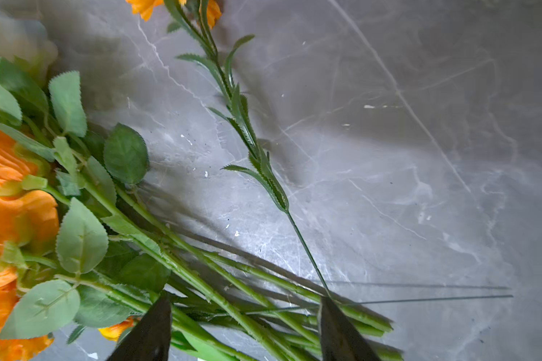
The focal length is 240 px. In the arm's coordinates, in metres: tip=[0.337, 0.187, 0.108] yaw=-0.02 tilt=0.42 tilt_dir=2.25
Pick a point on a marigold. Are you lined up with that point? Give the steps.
Marigold: pixel (14, 350)
Going straight down, the gripper lands at: (277, 220)
Error right in the image ≈ -0.187 m
Error up in the image ≈ -0.091 m
Image right, in the arm's axes = (cos(yaw), sin(yaw)) = (cos(-0.02), sin(-0.02)) = (1.000, -0.020)
Image up, in the arm's axes = (-sin(yaw), cos(yaw)) = (0.020, 1.000)
Move = error right · image right + error up · image up = -0.187 · (1.000, -0.020) + (-0.091) · (0.020, 1.000) = (-0.189, -0.087) m
Target = tip + move = (0.337, 0.187) + (-0.189, -0.087) = (0.148, 0.100) m
Length of the move = √((-0.189)² + (-0.087)²) = 0.208 m
Lined up (within 0.02 m)? 0.208 ≥ 0.02, so no
